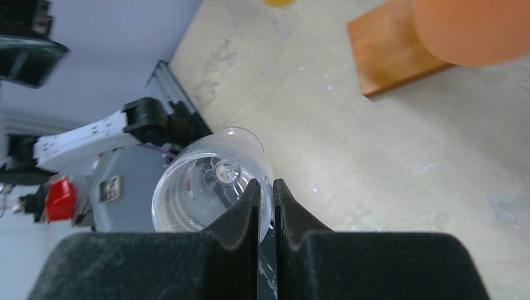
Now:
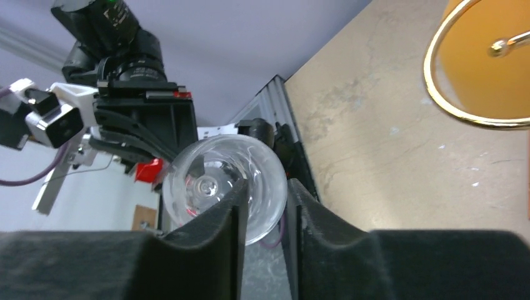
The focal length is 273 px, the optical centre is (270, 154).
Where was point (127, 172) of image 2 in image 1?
[37, 220]
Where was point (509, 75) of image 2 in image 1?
out of view
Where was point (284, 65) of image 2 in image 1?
[164, 50]
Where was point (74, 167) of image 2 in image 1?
out of view
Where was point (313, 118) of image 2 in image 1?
[201, 86]
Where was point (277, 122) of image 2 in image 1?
[170, 102]
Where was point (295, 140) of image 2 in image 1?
[192, 112]
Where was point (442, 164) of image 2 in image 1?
[305, 81]
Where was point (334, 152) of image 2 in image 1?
[226, 108]
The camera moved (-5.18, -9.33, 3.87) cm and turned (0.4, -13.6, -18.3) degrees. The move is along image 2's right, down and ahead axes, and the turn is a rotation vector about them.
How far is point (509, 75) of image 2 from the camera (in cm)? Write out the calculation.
Match in image 1: out of view, so can't triangulate
Estimated depth ≈ 37.3 cm
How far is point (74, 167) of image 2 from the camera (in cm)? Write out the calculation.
Match in image 1: out of view, so can't triangulate
Estimated depth ≈ 109.5 cm
